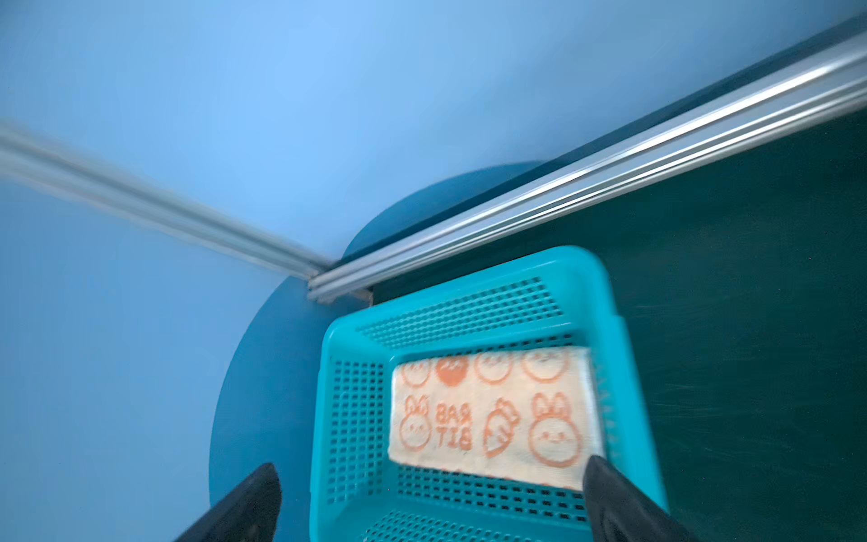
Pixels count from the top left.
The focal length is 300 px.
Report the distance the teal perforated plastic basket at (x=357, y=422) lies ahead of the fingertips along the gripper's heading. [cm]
about 23.2 cm
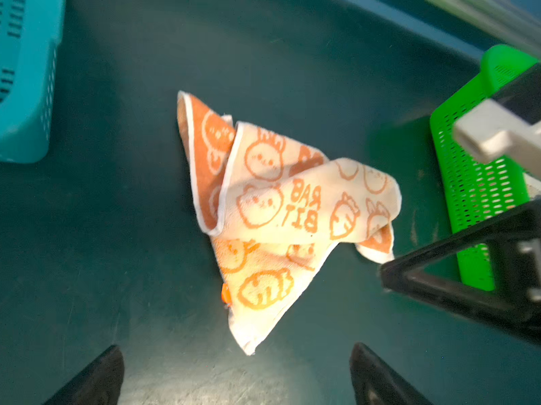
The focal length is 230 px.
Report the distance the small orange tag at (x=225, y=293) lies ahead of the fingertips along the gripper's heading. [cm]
about 10.1 cm
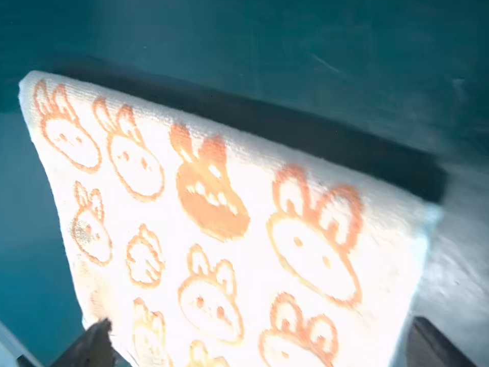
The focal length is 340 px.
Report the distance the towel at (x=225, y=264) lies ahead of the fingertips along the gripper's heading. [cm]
about 7.5 cm
